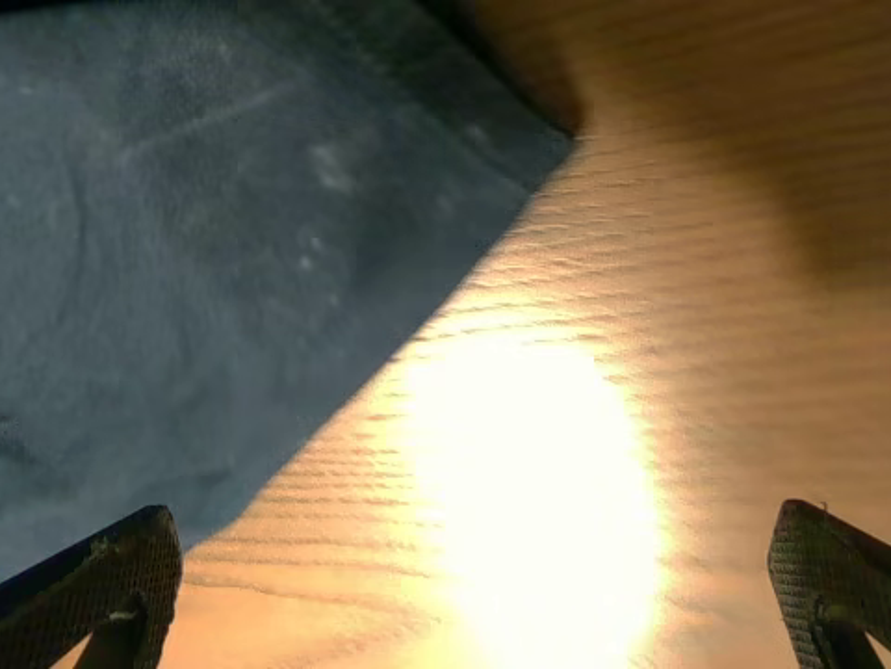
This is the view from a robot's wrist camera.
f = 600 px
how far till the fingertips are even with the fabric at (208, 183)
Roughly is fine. Approximately 8 centimeters
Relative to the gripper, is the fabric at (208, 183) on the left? Yep
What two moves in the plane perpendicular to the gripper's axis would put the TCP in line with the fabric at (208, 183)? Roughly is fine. Left: 7 centimeters; up: 4 centimeters
